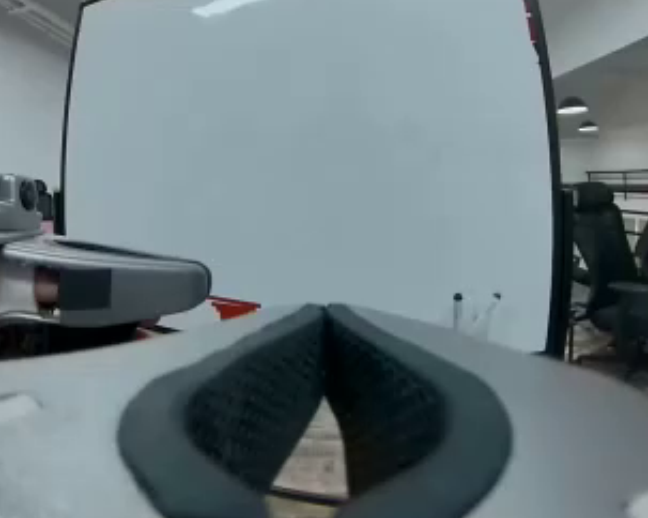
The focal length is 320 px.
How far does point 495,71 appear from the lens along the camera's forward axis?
1.547 ft

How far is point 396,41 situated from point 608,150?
5.141 metres

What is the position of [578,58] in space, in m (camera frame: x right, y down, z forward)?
(2.448, -1.669, 2.128)

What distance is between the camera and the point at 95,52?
63.0cm

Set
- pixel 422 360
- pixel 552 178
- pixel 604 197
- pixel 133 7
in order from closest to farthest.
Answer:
pixel 422 360 < pixel 552 178 < pixel 133 7 < pixel 604 197

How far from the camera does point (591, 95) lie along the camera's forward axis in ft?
10.312

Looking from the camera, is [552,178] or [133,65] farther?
[133,65]

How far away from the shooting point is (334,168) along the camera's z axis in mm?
581

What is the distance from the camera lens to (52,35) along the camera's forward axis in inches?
93.11

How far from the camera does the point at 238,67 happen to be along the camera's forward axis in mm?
565

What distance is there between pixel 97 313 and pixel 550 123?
66.9 centimetres

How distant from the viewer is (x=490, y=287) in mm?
583

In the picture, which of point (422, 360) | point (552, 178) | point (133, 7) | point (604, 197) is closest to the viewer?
point (422, 360)

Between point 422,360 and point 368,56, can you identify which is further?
point 368,56

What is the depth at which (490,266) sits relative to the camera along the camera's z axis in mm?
572

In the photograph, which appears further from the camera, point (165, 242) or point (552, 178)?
point (165, 242)

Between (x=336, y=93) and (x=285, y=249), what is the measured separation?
0.320 metres

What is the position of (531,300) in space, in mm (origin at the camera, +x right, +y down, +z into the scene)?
(387, 99, 574)

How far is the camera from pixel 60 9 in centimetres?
230.0

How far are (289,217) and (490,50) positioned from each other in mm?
502

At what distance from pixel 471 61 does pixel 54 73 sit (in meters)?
4.362

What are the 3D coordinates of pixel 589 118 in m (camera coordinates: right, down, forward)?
(3.977, -1.758, 3.636)

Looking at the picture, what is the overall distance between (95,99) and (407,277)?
86.5 cm
